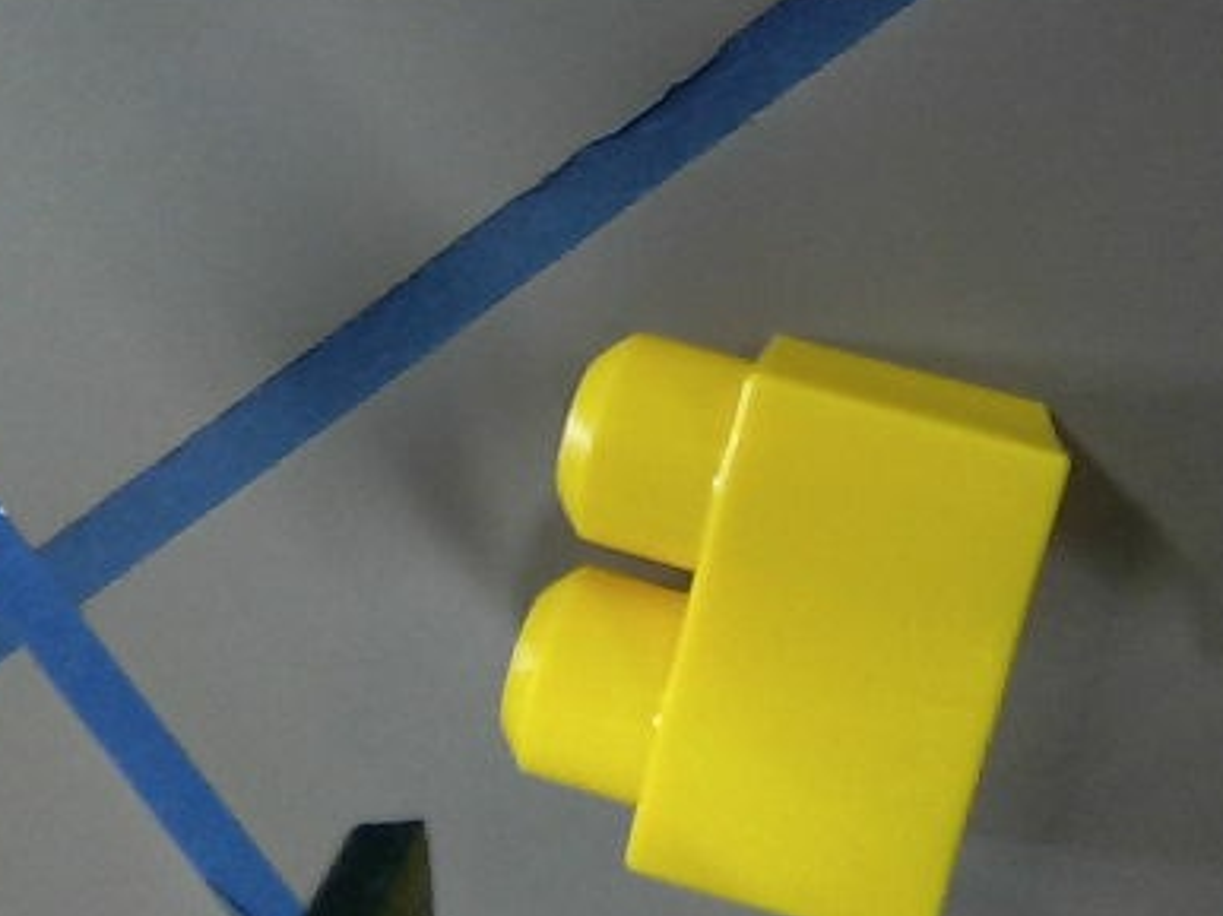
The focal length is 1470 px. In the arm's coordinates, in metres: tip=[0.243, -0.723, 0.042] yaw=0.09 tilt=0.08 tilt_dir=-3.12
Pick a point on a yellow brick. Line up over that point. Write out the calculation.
Yellow brick: pixel (812, 638)
Going straight down, the gripper lands at: (887, 804)
Offset right in the picture ~ -0.008 m
Offset up in the picture ~ 0.020 m
Picture right, in the arm's axes = (cos(yaw), sin(yaw)) = (cos(0.09), sin(0.09)) = (0.996, 0.090)
Picture up, in the arm's axes = (-sin(yaw), cos(yaw)) = (-0.090, 0.996)
Move = offset right * picture right + offset up * picture up = -0.008 * (0.996, 0.090) + 0.020 * (-0.090, 0.996) = (-0.010, 0.019) m
Goal = tip + move = (0.243, -0.723) + (-0.010, 0.019) = (0.233, -0.704) m
Length of the move = sqrt((-0.010)**2 + 0.019**2) = 0.021 m
Lined up before moving (within 0.02 m)? 0.021 >= 0.02, so no
